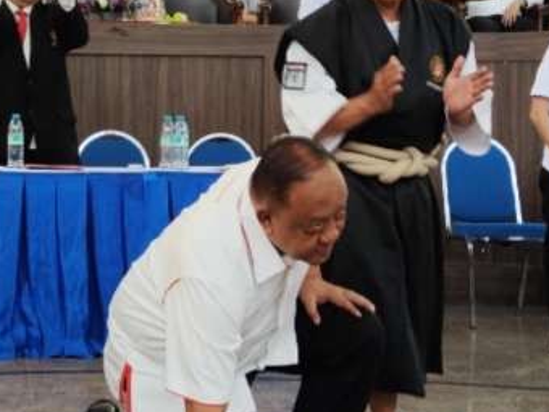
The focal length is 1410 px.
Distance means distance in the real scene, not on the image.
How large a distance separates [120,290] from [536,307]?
4730mm

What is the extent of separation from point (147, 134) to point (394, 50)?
4051 mm

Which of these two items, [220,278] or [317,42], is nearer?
[220,278]

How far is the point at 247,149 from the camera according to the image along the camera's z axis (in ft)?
21.9

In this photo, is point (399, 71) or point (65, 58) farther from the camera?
point (65, 58)

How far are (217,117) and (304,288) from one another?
4.44 m

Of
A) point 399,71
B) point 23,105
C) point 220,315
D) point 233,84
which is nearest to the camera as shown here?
point 220,315

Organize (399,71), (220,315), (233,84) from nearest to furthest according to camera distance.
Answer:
(220,315) → (399,71) → (233,84)

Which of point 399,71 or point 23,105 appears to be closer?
point 399,71

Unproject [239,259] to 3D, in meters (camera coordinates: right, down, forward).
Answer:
(-0.06, 0.10, 2.57)

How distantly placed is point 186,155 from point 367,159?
2.79m

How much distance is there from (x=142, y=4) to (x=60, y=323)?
2.73 meters

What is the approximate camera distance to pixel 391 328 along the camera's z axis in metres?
3.27

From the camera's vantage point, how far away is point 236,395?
2709mm

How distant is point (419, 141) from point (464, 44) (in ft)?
0.92

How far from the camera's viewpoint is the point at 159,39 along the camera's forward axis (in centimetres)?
726

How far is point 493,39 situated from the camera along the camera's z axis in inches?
294

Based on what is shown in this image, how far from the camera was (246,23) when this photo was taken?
832 centimetres

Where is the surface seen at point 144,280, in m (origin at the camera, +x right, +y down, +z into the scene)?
(-0.26, 0.15, 2.82)

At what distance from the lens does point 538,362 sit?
5.63 metres

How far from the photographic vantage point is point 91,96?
7216mm

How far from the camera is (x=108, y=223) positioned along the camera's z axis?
5568 millimetres

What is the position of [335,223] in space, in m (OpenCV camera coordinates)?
(0.11, 0.03, 2.55)
